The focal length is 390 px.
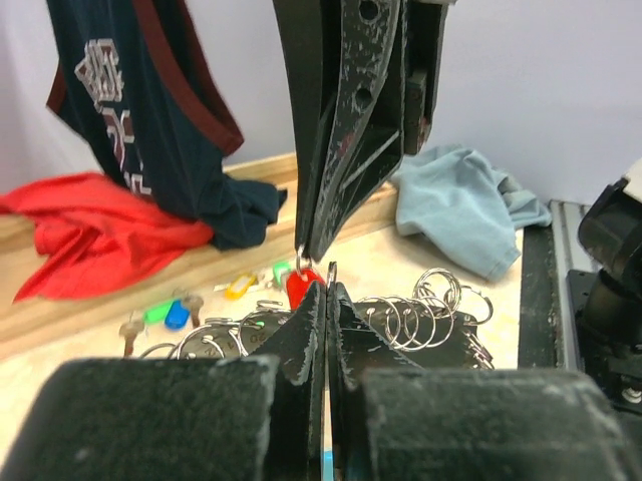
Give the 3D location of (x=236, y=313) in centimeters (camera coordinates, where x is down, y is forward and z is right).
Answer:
(8.0, 43.5, -10.0)

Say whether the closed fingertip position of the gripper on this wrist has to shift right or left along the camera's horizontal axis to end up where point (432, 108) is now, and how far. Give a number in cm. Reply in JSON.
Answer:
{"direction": "right", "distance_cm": 5.4}

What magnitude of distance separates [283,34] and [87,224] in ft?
1.227

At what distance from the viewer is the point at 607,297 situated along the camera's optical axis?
0.362 metres

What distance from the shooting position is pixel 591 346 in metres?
0.375

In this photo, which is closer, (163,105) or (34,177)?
(163,105)

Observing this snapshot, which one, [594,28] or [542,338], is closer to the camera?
[542,338]

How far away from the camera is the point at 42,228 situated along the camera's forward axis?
0.417 metres

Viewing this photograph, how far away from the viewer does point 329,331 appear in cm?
9.8

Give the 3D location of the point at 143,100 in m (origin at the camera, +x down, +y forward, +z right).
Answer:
(-0.124, 0.343, -0.161)

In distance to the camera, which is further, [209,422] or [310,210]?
[310,210]

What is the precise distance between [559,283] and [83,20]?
2.030 ft

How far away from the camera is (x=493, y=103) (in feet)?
2.037

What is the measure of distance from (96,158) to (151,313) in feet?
0.842

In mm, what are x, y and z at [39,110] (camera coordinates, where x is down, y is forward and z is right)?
(-197, 585, -433)

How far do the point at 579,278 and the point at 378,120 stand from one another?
39.8cm

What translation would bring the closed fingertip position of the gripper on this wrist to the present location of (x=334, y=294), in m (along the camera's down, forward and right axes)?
(-0.002, -0.019, 0.002)

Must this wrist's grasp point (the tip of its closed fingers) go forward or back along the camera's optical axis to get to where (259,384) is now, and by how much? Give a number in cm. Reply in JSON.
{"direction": "back", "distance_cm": 11.6}

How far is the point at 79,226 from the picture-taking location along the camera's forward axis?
0.435 metres

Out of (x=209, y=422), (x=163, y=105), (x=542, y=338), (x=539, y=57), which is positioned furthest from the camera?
(x=539, y=57)

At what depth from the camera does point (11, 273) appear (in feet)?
1.613

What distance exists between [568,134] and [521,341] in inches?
14.48

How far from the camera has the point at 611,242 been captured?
330 millimetres

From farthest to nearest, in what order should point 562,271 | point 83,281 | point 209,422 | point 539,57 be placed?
point 539,57
point 562,271
point 83,281
point 209,422

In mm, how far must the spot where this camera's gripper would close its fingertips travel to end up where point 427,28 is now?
120

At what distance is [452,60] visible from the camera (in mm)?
614

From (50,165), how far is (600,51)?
0.832 meters
